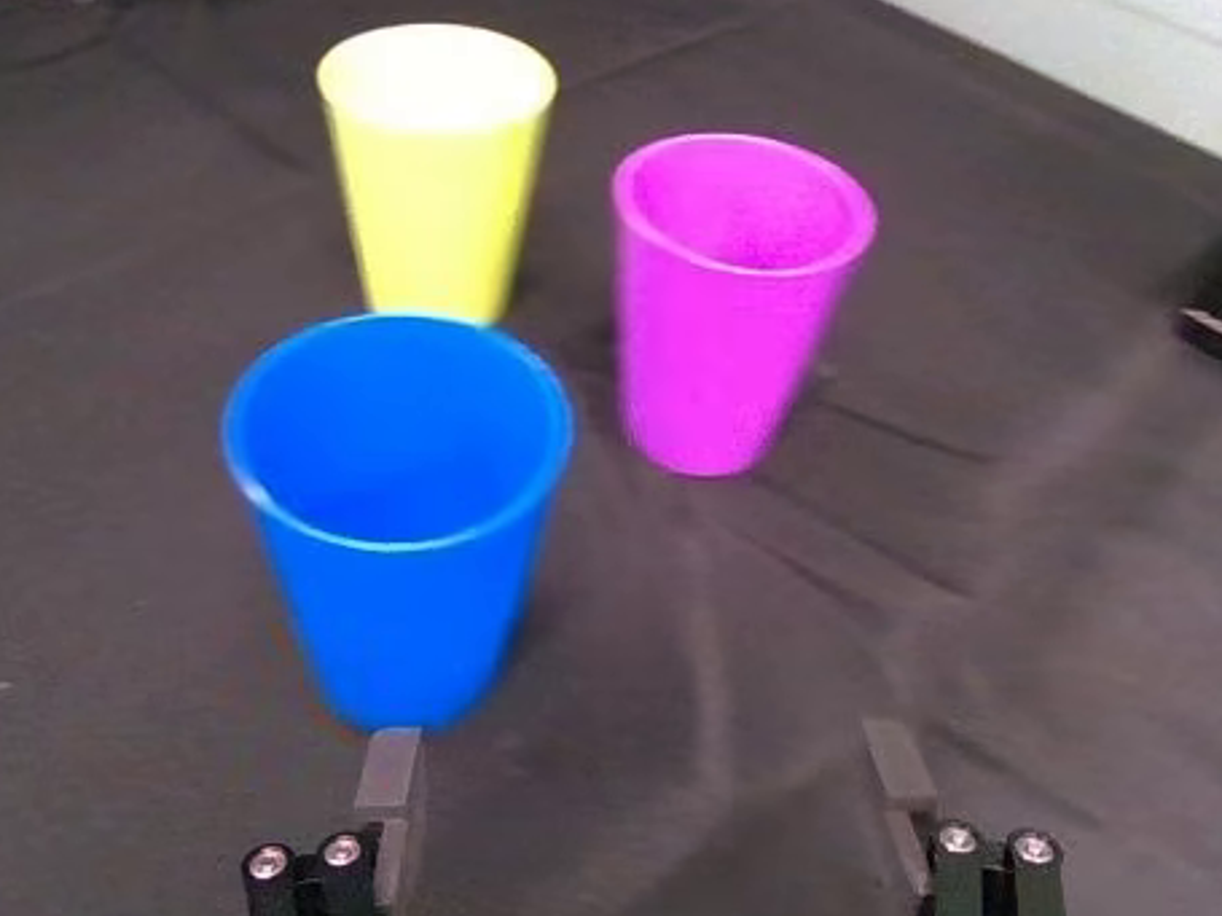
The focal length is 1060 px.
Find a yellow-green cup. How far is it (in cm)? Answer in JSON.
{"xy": [439, 165], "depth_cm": 28.6}
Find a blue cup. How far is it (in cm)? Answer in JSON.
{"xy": [398, 503], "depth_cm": 26.1}
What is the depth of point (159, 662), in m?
0.25
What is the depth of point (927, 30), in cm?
55.6
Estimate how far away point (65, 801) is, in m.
0.23
